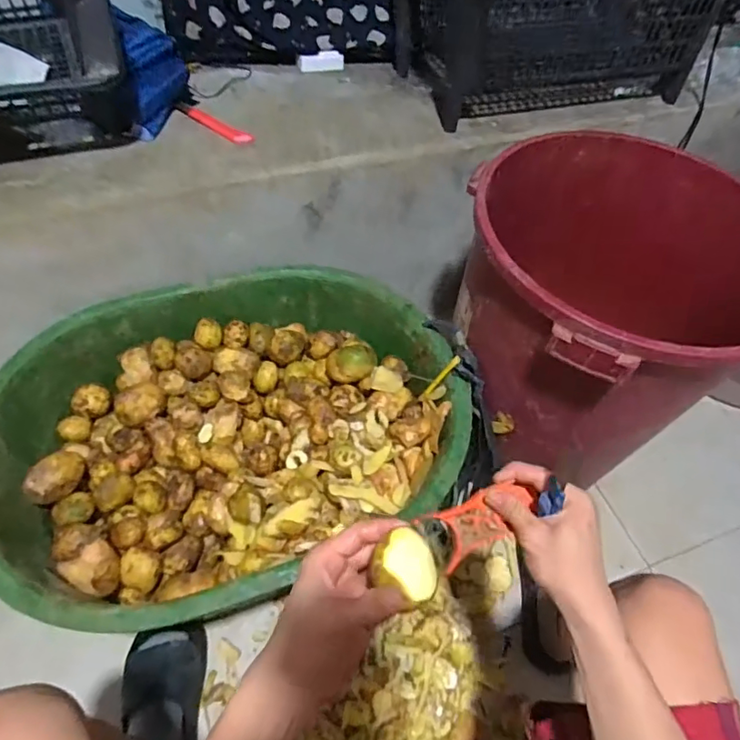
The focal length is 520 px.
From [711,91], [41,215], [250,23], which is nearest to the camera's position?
[41,215]

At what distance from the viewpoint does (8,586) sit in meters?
0.597

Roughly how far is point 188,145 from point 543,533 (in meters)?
0.810

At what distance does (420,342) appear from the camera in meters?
0.881

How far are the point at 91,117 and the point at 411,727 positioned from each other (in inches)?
42.07

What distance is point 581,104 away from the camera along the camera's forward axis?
1081 millimetres

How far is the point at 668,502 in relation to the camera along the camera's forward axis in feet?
3.341

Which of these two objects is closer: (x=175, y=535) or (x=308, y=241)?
(x=175, y=535)

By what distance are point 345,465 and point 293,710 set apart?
464mm

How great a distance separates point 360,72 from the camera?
1099mm

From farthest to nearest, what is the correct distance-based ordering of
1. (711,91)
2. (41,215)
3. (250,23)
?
(711,91) > (250,23) > (41,215)

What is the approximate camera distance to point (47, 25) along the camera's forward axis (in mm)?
907

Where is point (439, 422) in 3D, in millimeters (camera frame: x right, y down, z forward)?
(107, 80, 796)

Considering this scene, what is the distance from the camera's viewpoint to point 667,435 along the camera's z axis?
3.878 feet

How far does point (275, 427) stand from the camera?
92.4cm

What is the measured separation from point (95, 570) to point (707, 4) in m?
1.444

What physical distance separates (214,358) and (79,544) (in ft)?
1.137

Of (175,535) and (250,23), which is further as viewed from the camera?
(250,23)

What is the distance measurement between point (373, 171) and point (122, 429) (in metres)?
0.608

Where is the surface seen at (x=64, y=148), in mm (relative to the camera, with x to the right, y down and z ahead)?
(-490, -354, 831)

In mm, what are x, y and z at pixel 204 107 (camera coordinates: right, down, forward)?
(-303, -479, 948)

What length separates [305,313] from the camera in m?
0.972
